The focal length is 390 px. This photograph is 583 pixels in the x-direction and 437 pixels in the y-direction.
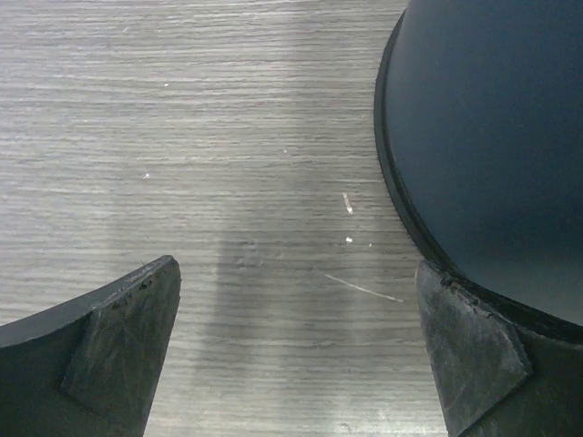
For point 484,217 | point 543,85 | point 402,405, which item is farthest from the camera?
point 402,405

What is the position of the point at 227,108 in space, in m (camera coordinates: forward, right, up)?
(0.202, -0.033, 0.056)

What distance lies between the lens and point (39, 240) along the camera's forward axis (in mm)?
196

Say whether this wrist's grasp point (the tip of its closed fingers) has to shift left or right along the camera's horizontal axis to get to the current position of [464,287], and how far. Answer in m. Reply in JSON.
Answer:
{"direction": "right", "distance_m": 0.047}

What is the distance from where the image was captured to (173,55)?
0.690ft

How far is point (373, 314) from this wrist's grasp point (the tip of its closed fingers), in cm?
5.2

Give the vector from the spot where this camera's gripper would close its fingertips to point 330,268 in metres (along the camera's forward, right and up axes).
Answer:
(0.034, 0.016, -0.004)

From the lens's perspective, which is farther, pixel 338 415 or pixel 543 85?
pixel 338 415

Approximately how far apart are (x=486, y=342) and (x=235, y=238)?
0.124 m

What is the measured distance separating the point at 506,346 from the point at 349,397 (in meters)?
0.105

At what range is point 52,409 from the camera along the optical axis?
75 mm

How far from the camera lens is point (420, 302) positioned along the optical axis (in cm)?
14.2

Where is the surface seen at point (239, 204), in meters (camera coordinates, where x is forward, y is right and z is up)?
(0.192, -0.025, 0.007)

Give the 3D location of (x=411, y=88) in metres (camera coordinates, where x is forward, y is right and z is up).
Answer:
(0.133, 0.041, 0.044)

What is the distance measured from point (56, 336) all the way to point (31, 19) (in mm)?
219

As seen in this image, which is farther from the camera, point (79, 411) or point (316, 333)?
point (316, 333)

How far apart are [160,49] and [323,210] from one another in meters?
0.123

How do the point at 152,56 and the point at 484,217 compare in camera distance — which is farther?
the point at 152,56

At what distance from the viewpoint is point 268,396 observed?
6.87 inches

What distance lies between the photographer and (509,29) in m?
0.082

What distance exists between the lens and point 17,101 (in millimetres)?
212

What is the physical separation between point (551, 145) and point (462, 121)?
1.06 inches

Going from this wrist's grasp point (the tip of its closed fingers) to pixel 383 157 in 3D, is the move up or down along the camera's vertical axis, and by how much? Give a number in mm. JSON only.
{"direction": "up", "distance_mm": 47}

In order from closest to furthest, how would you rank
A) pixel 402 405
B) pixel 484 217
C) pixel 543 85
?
1. pixel 543 85
2. pixel 484 217
3. pixel 402 405

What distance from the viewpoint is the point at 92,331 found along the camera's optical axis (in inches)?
3.49

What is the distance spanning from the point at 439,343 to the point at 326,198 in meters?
0.089

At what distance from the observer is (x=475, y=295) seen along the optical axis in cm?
10.2
